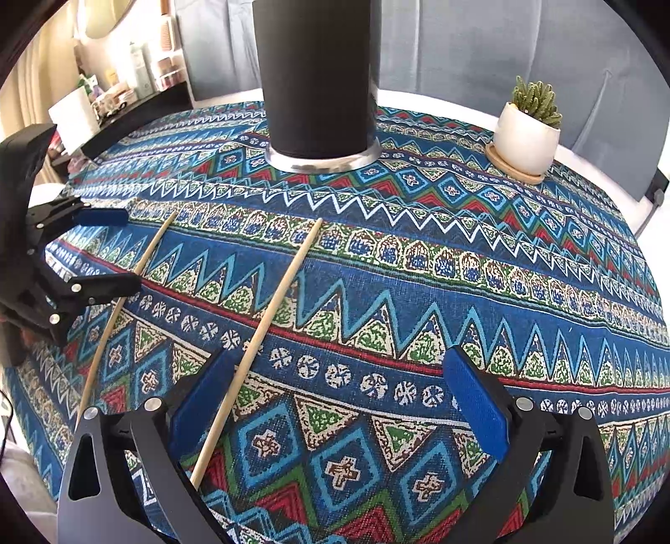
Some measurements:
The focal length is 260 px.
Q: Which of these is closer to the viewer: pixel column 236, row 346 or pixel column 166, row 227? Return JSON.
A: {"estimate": "pixel column 236, row 346"}
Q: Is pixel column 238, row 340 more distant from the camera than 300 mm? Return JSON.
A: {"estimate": false}
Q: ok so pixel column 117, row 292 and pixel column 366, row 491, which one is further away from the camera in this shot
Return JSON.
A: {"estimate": "pixel column 117, row 292"}
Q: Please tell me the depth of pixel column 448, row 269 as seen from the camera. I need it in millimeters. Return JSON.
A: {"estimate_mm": 146}
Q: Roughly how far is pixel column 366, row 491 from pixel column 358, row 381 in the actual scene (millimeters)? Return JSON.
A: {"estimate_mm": 52}
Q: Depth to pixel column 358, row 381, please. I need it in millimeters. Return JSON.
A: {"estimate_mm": 110}
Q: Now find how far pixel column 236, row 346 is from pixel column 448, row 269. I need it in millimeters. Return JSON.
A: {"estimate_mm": 127}
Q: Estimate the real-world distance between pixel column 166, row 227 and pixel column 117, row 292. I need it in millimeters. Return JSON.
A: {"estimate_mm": 76}
